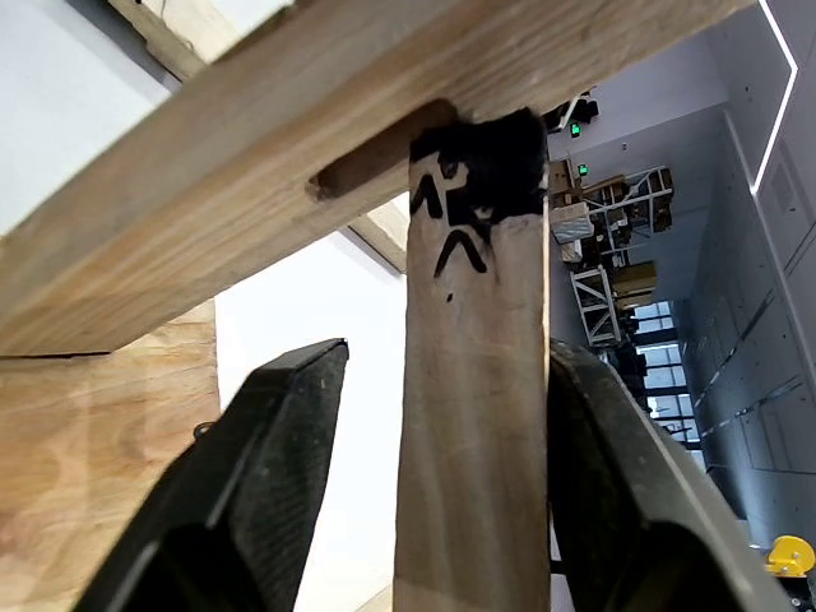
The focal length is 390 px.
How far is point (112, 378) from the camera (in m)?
0.13
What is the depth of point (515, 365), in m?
0.07
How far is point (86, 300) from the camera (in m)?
0.10
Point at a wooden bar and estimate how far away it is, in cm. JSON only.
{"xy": [472, 497], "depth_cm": 7.1}
